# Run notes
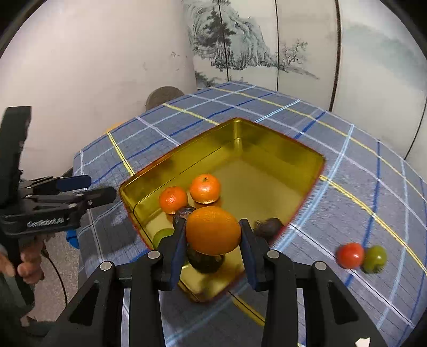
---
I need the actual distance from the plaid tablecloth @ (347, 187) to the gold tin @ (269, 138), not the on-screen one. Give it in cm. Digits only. 16.0
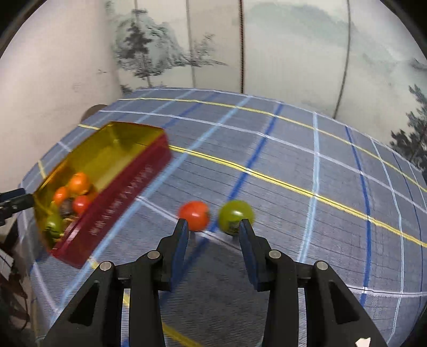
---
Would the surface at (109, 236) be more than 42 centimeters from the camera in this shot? no
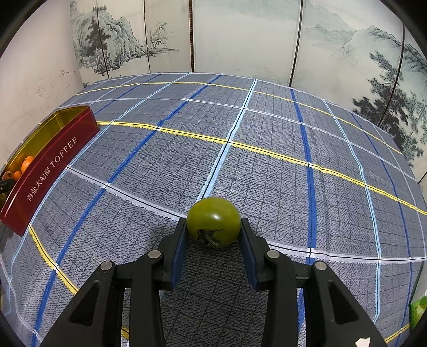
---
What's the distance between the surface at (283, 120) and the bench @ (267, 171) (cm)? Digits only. 13.2
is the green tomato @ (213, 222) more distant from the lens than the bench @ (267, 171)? no
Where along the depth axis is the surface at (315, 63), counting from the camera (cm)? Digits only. 47.3
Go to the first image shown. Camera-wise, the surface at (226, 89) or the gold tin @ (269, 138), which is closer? gold tin @ (269, 138)
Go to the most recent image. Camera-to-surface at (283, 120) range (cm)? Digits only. 24.0
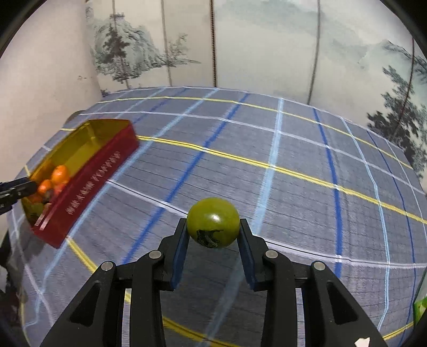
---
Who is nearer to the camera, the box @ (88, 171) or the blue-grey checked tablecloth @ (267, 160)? box
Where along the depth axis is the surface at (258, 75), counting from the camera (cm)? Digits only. 65.9
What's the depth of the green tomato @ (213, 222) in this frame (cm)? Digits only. 9.8
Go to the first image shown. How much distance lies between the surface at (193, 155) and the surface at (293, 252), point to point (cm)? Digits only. 20.1
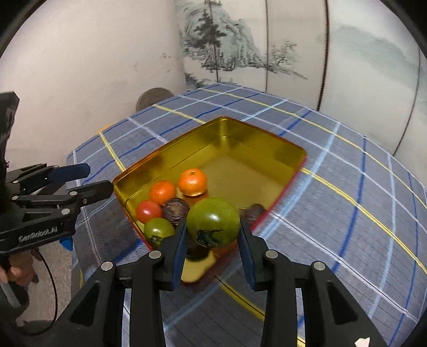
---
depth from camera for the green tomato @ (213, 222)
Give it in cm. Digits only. 9.9
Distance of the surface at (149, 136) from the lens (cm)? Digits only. 36.5
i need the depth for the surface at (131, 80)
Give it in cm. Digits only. 124.7
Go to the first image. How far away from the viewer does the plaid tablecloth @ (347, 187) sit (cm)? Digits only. 20.5
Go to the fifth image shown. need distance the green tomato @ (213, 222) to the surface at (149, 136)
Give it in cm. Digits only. 33.3
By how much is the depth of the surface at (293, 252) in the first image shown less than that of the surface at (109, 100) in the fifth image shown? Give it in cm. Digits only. 105.6
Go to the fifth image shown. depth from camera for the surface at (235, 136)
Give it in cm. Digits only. 30.6
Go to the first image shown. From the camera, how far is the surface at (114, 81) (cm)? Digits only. 112.7
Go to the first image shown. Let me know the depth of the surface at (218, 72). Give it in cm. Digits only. 128.0
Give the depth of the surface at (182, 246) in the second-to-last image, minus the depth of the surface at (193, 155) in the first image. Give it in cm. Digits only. -17.0
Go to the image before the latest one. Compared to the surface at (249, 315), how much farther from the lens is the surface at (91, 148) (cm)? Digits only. 17.9
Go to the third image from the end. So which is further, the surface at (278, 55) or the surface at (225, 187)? surface at (278, 55)
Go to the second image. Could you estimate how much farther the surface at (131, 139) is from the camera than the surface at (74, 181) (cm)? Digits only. 10.0
